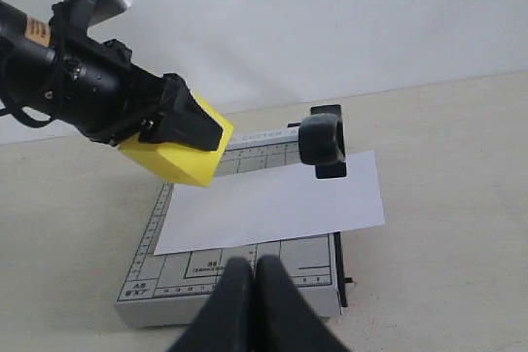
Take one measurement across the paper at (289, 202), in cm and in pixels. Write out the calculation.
Physical span ≈ 20.4 cm
Opposite edges: (163, 224), (378, 187)
Span in pixels = sqrt((378 - 163)^2 + (224 - 187)^2) = 218 px
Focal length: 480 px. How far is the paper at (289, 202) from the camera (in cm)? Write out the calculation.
Distance from the camera = focal length * physical span / span in pixels = 480 * 20.4 / 218 = 44.9 cm
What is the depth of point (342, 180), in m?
0.453
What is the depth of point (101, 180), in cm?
63.1
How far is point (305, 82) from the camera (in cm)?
66.2
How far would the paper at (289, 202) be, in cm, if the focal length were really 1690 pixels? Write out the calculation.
Distance from the camera = focal length * physical span / span in pixels = 1690 * 20.4 / 218 = 158.1 cm
